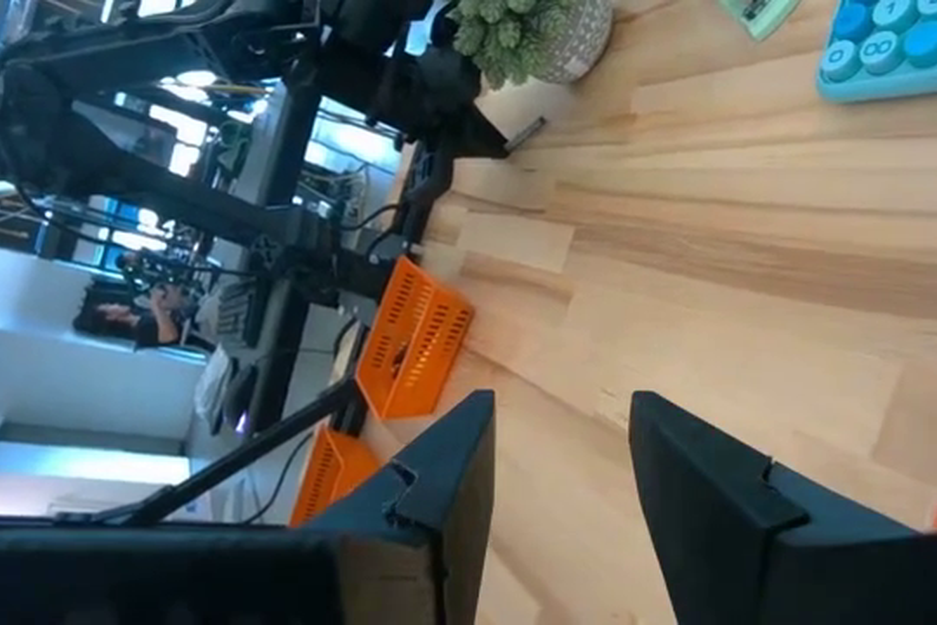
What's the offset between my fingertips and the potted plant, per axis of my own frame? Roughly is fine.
left by 0 inches, up by 4 inches, forward by 16 inches
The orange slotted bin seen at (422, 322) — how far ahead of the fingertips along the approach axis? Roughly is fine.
16 inches
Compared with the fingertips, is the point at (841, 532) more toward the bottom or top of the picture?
bottom
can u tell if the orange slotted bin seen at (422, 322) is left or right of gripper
left
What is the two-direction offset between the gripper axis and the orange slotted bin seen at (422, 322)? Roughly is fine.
left by 4 inches, down by 6 inches
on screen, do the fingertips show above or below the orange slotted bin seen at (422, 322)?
below
